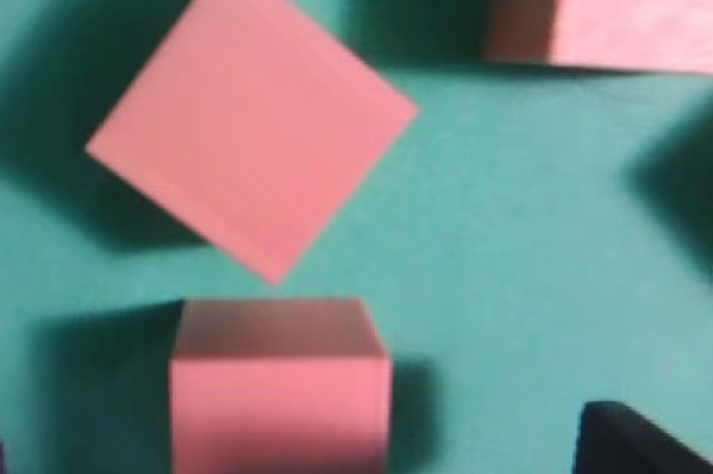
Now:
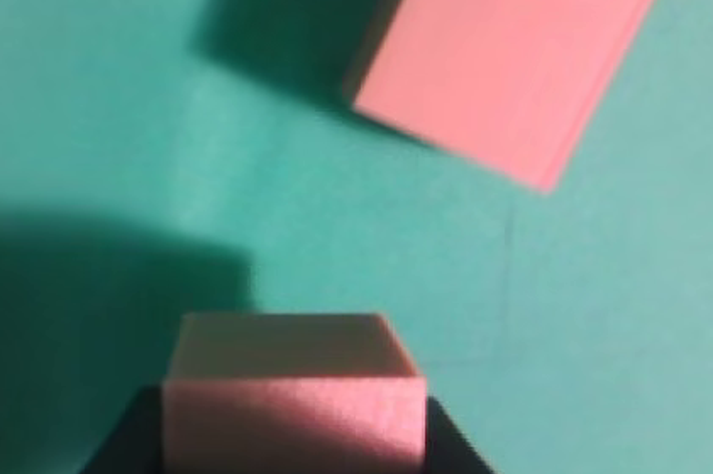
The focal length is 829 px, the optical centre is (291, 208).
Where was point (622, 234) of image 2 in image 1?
[512, 456]
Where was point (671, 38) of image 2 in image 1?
[469, 275]
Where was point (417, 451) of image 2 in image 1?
on the gripper
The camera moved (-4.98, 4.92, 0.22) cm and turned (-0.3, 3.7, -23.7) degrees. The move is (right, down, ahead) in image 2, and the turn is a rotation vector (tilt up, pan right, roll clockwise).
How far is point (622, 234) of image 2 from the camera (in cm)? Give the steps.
In image 1: (512, 456)
Lens distortion: small
With the camera's turn undone = (512, 456) rotated by (0.3, -3.7, 23.7) degrees = (342, 505)
Shift in x = 342 − 622 = -280 px
Pixels from centre = 342 − 291 = 51 px
Depth = (focal length × move right − pixels from centre × move ahead) / shift = (829 × (-4.98) − 51 × 0.22) / (-280) = (-4128.42 − 11.22) / (-280) = -4139.64 / (-280) = 14.8 cm
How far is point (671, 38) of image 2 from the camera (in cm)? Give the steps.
In image 1: (469, 275)
Lens distortion: small
With the camera's turn undone = (469, 275) rotated by (0.3, -3.7, 23.7) degrees = (375, 324)
Shift in x = 375 − 671 = -296 px
Pixels from centre = 375 − 291 = 84 px
Depth = (focal length × move right − pixels from centre × move ahead) / shift = (829 × (-4.98) − 84 × 0.22) / (-296) = (-4128.42 − 18.48) / (-296) = -4146.9 / (-296) = 14.0 cm
